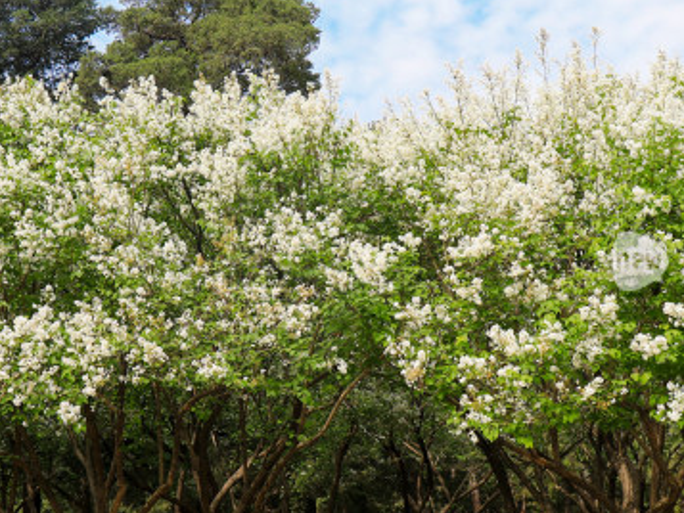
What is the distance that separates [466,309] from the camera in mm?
11552

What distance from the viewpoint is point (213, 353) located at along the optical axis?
36.2ft

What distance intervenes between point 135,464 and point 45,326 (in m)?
8.24

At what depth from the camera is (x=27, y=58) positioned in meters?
38.8

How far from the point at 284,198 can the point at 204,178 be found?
4.26 ft

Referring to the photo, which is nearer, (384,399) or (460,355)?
(460,355)

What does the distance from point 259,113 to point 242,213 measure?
2.01 metres

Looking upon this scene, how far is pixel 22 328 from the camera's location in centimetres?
1044

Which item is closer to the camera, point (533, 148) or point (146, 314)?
point (146, 314)

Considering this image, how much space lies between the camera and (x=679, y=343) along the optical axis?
9834 mm

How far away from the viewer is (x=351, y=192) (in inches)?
544

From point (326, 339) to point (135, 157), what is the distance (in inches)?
125

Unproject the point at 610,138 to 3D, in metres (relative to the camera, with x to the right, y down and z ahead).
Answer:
(3.27, -1.44, 12.92)

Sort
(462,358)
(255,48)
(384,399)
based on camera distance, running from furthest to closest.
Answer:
(255,48) → (384,399) → (462,358)

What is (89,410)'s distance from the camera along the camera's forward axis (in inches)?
501

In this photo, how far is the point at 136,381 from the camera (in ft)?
36.2

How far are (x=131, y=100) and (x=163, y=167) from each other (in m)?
2.03

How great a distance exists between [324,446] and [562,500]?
83.1 ft

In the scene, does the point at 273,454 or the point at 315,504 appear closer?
the point at 273,454

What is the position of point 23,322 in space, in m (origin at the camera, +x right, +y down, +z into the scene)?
(-3.29, 0.68, 10.46)

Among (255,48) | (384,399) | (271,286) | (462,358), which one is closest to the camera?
(462,358)

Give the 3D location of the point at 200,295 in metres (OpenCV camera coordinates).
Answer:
(-1.60, 0.44, 11.53)

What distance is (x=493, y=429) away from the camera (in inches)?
403
